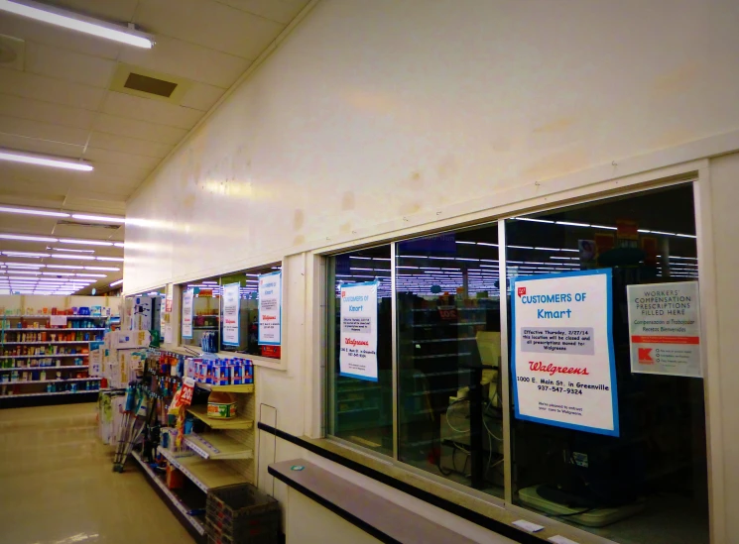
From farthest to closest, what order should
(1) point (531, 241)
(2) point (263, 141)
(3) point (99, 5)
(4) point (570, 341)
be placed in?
(2) point (263, 141) > (3) point (99, 5) > (1) point (531, 241) > (4) point (570, 341)

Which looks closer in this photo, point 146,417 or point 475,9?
point 475,9

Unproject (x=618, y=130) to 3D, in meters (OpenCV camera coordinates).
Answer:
(0.89, -0.51, 1.87)

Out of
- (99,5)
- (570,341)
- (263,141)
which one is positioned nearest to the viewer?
(570,341)

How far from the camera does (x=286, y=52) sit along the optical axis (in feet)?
14.0

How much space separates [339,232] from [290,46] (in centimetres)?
180

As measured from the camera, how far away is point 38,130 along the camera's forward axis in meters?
6.12

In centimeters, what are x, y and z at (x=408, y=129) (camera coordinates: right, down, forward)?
(22, -80, 291)

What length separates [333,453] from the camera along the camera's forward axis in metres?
3.25

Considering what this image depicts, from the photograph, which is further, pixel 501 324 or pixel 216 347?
pixel 216 347

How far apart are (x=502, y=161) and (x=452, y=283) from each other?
4.19ft

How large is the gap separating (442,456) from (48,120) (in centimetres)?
570

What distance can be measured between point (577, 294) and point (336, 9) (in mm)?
2643

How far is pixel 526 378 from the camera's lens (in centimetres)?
220

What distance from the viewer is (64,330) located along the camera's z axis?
42.5 feet

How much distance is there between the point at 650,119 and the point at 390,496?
2.18 m

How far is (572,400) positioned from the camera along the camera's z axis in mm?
2018

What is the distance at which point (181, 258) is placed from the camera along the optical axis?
666 cm

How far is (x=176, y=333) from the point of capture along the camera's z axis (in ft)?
22.3

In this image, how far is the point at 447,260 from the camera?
354cm

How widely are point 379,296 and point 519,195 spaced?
4.12 ft

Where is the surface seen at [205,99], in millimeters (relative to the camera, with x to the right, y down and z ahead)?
(-1737, -1831, 5539)

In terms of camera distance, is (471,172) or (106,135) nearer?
(471,172)
